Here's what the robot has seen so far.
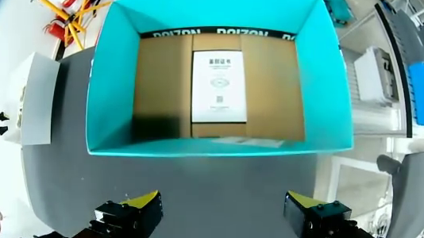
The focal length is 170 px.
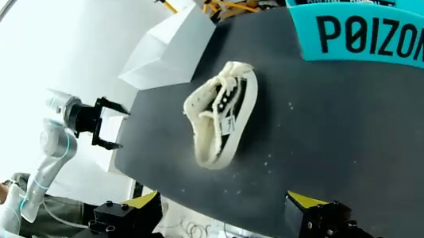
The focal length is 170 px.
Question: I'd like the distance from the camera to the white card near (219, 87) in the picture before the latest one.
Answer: 346 millimetres.

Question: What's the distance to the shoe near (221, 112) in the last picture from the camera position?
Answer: 309 millimetres.

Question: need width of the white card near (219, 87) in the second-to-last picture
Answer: 112 millimetres.

